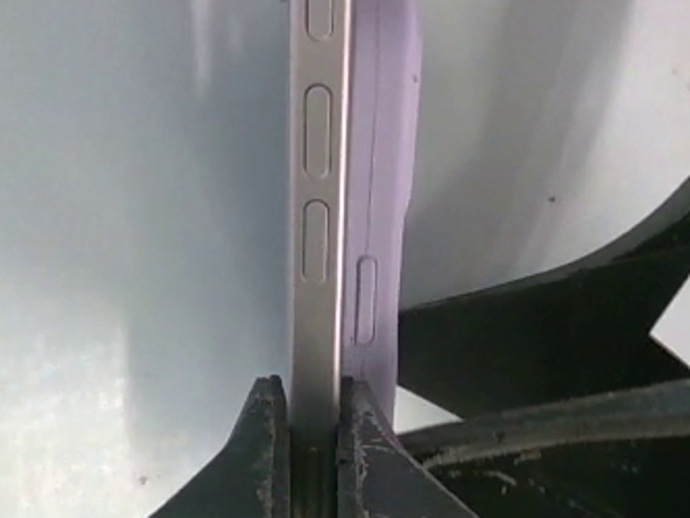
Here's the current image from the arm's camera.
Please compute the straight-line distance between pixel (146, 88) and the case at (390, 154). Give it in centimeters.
Roughly 7.0 cm.
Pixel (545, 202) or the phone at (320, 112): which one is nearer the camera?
The phone at (320, 112).
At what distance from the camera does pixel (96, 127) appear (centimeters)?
Roughly 18.1 cm.
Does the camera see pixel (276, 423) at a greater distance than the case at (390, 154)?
No.
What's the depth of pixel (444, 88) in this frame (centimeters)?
Roughly 23.4 cm.
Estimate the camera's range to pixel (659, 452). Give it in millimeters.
Roughly 144 mm.
